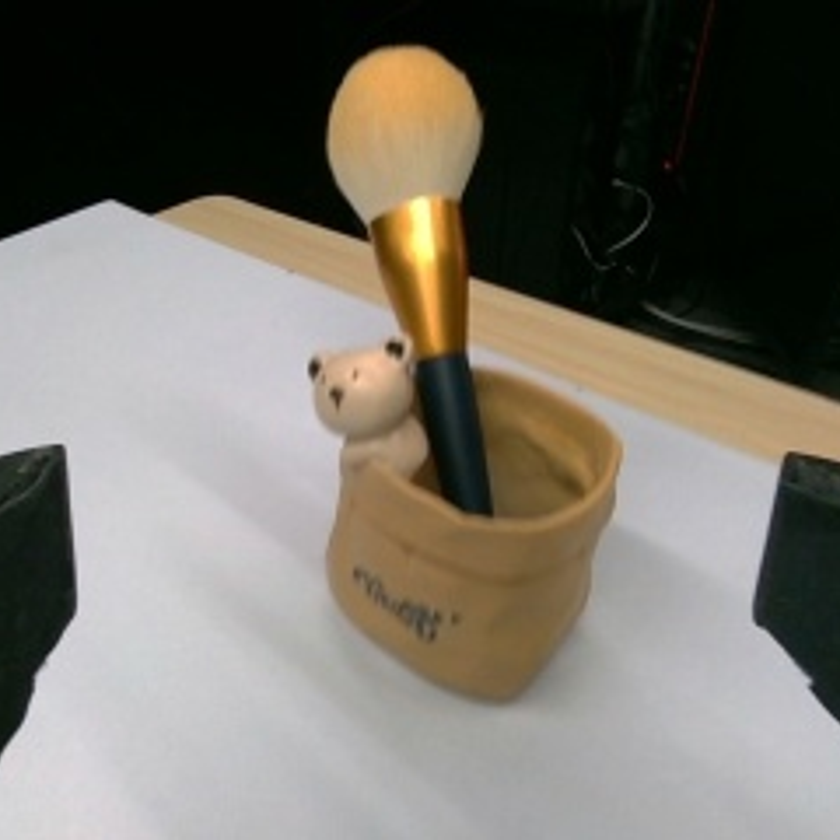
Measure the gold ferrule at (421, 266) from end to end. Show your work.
Physical size: about 4.6 cm
Endpoints: (413, 202), (434, 354)
Size in the image = sqrt((434 - 413)^2 + (354 - 202)^2) = 153 px
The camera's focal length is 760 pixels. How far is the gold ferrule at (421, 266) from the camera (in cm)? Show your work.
Depth = focal length * physical size / size in the image = 760 * 4.6 / 153 = 22.8 cm
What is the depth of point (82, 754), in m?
0.23
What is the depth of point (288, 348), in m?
0.41
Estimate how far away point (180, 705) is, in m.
0.24
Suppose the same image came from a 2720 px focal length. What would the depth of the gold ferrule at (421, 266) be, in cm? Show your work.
Depth = focal length * physical size / size in the image = 2720 * 4.6 / 153 = 81.8 cm
